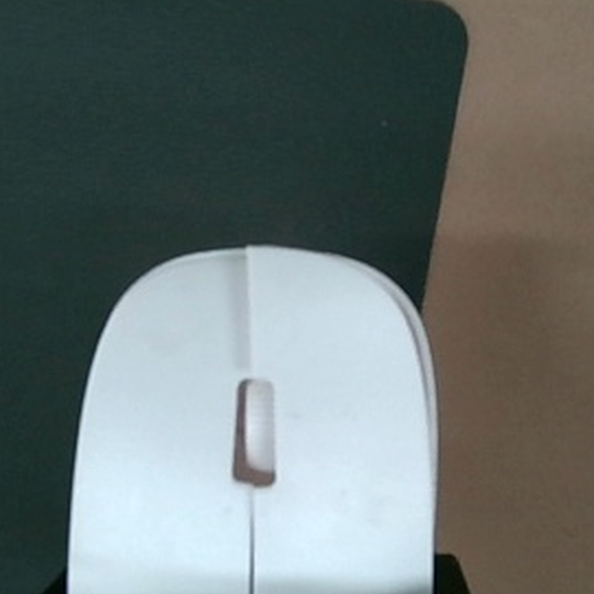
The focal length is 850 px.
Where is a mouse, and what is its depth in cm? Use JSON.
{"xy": [255, 463], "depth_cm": 13.1}
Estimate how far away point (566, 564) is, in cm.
24.4
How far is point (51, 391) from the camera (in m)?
0.259
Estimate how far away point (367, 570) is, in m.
0.131
